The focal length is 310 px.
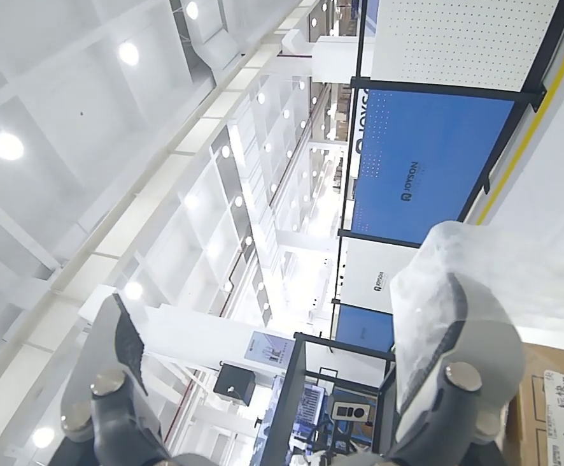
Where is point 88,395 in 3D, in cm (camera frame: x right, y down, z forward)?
(-5.1, 4.3, 7.7)

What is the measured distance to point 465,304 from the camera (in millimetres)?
81

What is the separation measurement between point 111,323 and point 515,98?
2.28 m

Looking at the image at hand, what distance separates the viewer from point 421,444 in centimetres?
5.9

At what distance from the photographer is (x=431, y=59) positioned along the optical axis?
1772 mm

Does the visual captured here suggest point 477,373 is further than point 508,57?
No

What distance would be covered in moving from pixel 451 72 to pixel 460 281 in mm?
2132

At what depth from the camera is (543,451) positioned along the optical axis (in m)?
0.17

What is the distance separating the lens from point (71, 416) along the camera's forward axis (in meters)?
0.07

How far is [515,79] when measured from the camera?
1664 millimetres

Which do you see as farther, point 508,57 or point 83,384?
point 508,57

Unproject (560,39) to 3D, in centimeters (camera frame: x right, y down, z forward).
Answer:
(143.5, -100.7, 150.4)

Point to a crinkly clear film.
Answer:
(426, 283)

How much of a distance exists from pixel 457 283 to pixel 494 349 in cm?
2.1

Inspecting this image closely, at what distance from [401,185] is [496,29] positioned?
1.06m

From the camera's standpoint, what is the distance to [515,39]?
155.3 cm

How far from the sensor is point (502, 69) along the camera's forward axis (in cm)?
166.2
